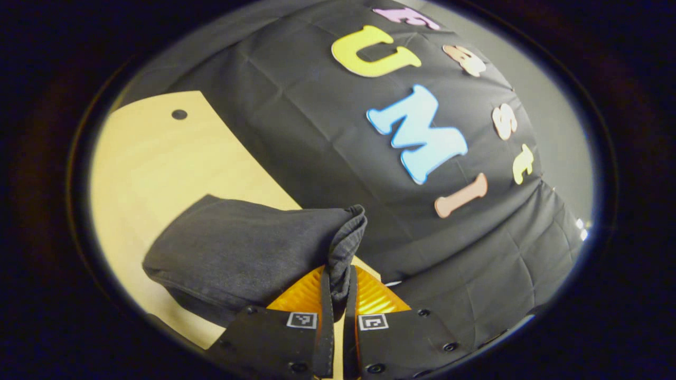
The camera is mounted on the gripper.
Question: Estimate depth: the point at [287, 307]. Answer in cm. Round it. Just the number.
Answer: 7

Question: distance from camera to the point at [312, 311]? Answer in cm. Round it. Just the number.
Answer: 7

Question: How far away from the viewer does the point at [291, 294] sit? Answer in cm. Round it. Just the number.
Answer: 8

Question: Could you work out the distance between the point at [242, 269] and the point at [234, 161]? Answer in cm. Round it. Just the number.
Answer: 40

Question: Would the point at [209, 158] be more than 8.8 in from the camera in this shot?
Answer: Yes.

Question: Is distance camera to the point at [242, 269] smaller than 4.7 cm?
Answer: No.

